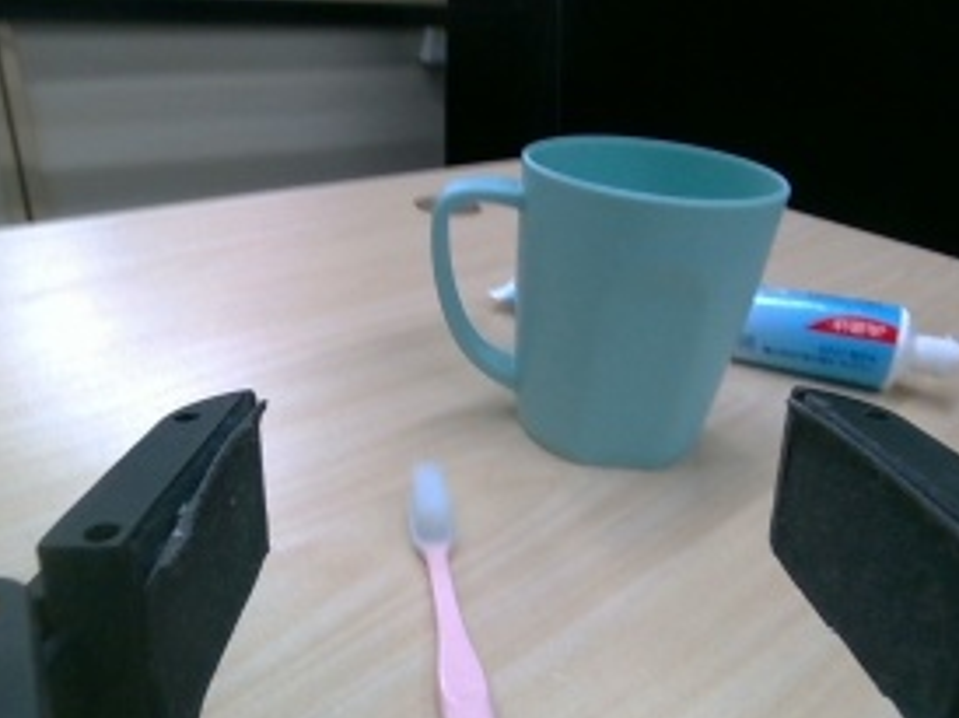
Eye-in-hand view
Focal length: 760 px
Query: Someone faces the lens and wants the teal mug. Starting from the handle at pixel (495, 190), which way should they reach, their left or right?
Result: Left.
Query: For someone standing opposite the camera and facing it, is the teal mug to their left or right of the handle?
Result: Left.
